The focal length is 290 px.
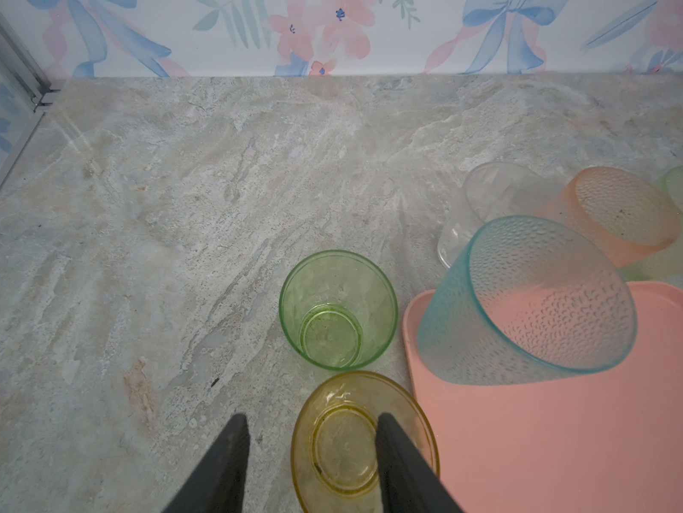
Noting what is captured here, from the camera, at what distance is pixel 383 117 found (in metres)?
0.39

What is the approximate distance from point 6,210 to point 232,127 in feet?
0.84

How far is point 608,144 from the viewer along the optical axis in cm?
40.3

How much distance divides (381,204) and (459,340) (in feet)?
0.62

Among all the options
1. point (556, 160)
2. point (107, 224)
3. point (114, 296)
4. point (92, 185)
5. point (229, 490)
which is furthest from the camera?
point (556, 160)

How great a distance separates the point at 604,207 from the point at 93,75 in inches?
25.75

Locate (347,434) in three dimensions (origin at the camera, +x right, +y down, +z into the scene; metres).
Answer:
(0.004, 0.124, 0.213)

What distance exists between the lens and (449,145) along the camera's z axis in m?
0.38

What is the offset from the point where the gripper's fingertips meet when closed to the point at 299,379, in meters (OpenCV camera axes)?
(-0.026, 0.041, 0.136)

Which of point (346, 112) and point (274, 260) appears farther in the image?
point (346, 112)

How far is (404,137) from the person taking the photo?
0.38m

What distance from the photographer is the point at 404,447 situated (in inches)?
3.00

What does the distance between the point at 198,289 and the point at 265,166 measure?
15.6cm

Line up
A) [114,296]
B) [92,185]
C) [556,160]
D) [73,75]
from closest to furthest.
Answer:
[114,296] → [92,185] → [556,160] → [73,75]

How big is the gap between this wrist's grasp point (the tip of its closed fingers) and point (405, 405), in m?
0.09

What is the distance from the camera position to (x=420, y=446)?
0.15 meters

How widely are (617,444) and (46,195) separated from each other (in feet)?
1.84

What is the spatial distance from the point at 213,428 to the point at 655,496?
31.4 cm

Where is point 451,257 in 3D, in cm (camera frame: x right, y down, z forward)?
(10.2, 0.2, 28.1)

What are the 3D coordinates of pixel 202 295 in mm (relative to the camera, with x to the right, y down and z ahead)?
(-129, 33, 253)

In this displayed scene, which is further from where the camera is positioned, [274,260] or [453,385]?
[274,260]

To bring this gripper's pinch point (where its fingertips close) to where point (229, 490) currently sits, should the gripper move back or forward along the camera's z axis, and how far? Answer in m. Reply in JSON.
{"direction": "back", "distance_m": 0.023}

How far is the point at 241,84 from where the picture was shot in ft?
1.32

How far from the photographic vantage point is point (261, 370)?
22.8 cm

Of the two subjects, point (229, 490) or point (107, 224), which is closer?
point (229, 490)

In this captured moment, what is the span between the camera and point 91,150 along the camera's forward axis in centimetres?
32.2

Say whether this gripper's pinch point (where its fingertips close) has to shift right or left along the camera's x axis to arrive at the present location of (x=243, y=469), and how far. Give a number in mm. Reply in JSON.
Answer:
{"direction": "left", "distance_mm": 20}
